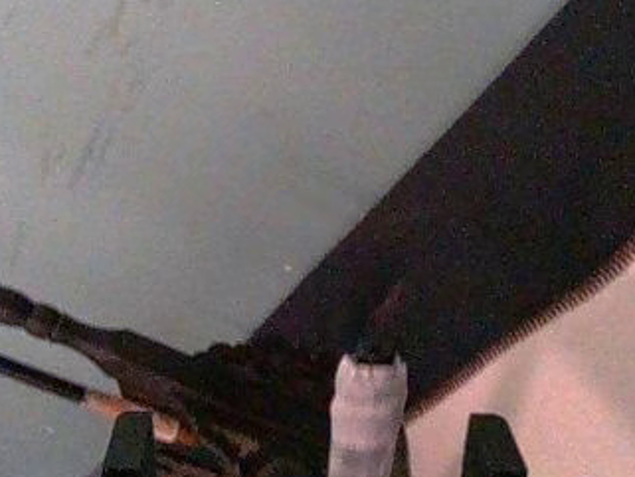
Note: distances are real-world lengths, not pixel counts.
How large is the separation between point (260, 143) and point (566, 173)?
18.2cm

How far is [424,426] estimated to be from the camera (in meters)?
0.332

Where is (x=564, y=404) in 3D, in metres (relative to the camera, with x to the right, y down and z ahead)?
(0.083, 0.056, 0.270)

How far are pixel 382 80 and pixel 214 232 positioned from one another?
152 mm

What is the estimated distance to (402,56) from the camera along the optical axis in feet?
1.306

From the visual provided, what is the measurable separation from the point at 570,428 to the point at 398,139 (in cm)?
21.2

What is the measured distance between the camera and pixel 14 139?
1.435 ft

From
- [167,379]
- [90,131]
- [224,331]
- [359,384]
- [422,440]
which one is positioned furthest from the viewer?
[224,331]

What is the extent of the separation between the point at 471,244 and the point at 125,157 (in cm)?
20.8

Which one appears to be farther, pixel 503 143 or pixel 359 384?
pixel 503 143

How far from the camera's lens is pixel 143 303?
0.542m

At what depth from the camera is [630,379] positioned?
0.250m

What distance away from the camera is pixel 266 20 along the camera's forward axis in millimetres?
383

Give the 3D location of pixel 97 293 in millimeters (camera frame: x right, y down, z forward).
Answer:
(-152, 38, 534)

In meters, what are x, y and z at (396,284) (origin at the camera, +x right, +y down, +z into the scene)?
(0.040, 0.023, 0.401)

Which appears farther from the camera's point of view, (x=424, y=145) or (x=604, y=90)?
(x=424, y=145)

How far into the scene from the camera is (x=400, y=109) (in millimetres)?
422

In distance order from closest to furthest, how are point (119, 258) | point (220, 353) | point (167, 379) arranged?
1. point (167, 379)
2. point (220, 353)
3. point (119, 258)

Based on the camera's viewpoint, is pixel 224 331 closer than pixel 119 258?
No

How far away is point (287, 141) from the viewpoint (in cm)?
43.8

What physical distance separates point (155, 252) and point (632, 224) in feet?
1.027

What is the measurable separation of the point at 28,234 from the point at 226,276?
0.131 meters

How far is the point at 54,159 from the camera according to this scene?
44.8cm
